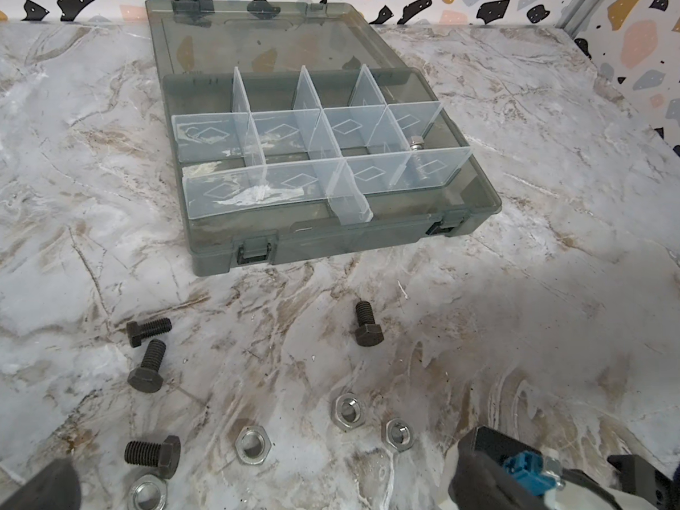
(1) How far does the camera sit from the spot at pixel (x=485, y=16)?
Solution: approx. 71.5 cm
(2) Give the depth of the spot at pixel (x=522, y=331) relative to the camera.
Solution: approx. 39.4 cm
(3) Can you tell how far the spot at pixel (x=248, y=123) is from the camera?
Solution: approx. 35.8 cm
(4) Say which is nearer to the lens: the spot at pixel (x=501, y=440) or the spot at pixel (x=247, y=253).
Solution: the spot at pixel (x=501, y=440)
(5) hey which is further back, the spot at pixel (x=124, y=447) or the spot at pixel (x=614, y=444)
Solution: the spot at pixel (x=614, y=444)
